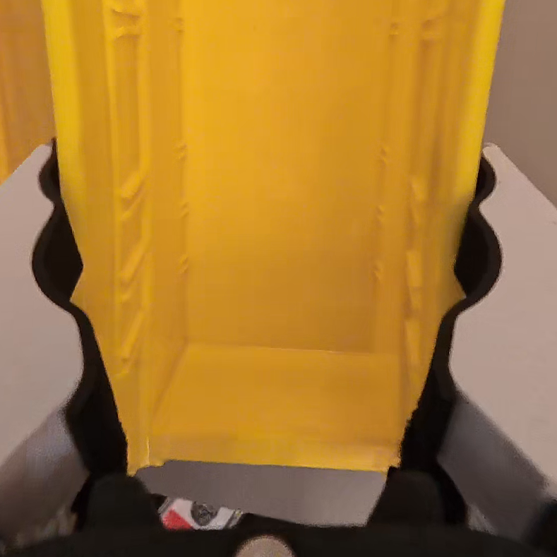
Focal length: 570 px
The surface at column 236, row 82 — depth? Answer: Roughly 192 mm.
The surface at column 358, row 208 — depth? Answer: Roughly 212 mm.
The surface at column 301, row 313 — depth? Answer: Roughly 231 mm.
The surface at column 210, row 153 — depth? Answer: Roughly 203 mm.
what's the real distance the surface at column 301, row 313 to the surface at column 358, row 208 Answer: Roughly 49 mm.
